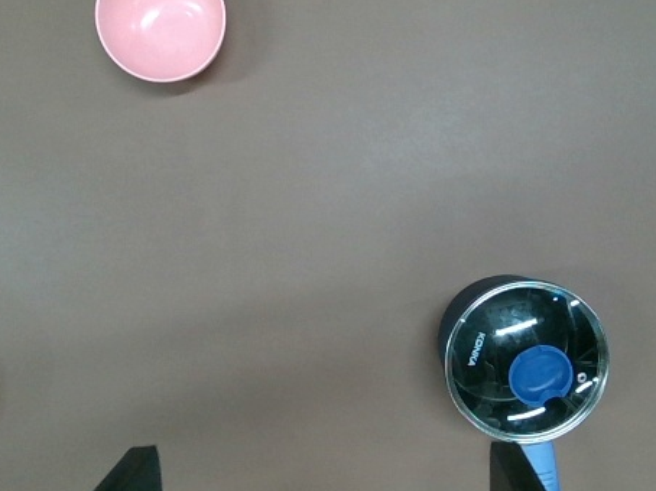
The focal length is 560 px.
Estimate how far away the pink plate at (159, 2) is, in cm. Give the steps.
Actual span: about 13.4 cm
Edges: (96, 15), (224, 15)
Span in the image = 224 - 96 = 128 px
Distance = focal length * actual span / span in the image = 560 * 13.4 / 128 = 58.6 cm
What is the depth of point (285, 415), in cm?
67.0
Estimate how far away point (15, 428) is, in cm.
66.9
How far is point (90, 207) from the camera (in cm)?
65.0
